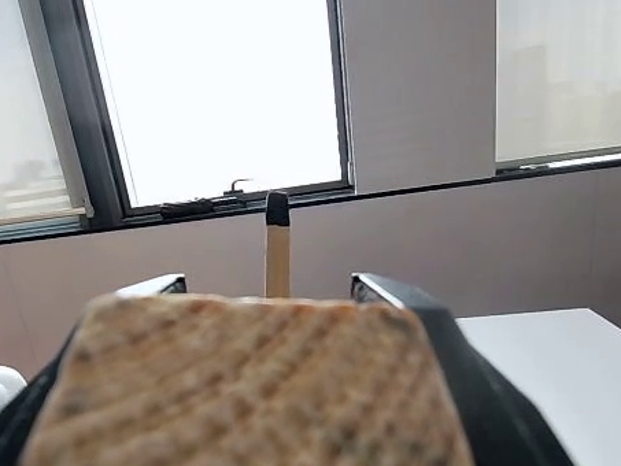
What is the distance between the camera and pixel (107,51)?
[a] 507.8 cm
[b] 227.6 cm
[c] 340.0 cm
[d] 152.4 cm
[d]
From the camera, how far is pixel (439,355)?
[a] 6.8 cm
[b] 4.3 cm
[a]
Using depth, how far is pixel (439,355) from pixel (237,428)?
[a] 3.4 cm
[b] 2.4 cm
[a]
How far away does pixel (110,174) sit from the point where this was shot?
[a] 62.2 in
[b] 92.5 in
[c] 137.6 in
[a]
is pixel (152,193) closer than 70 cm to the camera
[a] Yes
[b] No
[b]
